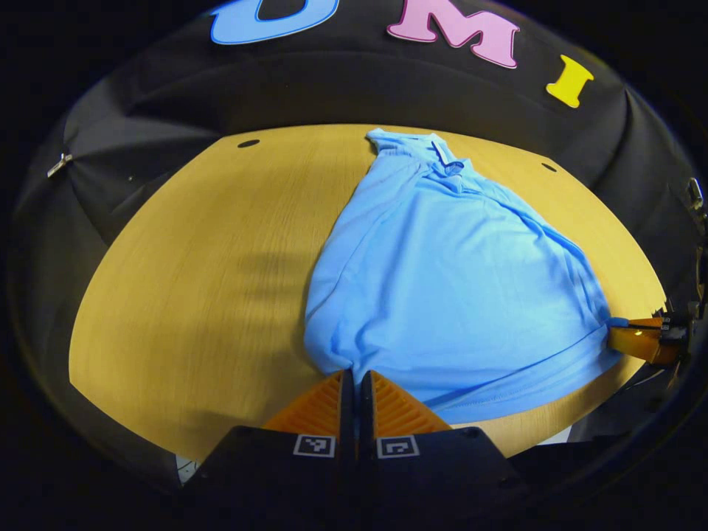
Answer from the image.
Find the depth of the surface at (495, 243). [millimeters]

223 mm.

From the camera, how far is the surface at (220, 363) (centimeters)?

14.5 cm.

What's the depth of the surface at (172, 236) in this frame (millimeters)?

239 mm.

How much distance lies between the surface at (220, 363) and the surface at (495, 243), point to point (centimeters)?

29.2 cm.

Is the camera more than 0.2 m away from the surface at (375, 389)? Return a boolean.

False

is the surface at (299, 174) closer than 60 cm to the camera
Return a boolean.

True

